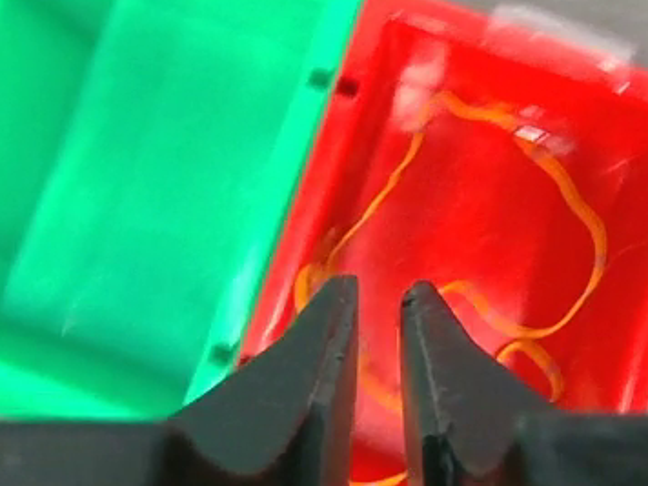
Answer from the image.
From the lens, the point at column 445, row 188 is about 12.3in away.
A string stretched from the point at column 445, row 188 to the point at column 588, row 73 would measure 3.6in.
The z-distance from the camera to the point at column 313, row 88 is 9.5in.
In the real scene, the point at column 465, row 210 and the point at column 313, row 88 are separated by 3.8in, point to point.
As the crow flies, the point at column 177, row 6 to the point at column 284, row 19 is 2.3in.
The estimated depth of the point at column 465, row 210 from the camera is 12.2in.
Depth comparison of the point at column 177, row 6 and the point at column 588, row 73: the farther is the point at column 177, row 6.
